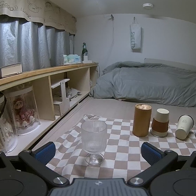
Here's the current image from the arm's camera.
Question: What's the camera's distance to the brown-sleeved cup @ (160, 123), in centimeters? Digits only.
Answer: 47.7

Question: Need the farther of the grey duvet @ (168, 85) and the brown cylinder @ (142, 120) from the camera.
Answer: grey duvet

Question: Where along the depth axis is the checkered cloth @ (125, 152), counting from the camera, in centimeters? Digits only.
Answer: 40.5

Question: distance from camera to the surface at (155, 84), in centimeters? Digits only.
Answer: 114.3

Question: For this image, determine the depth of the white paper cup @ (184, 126). (in centimeters) Digits only.
Answer: 44.1

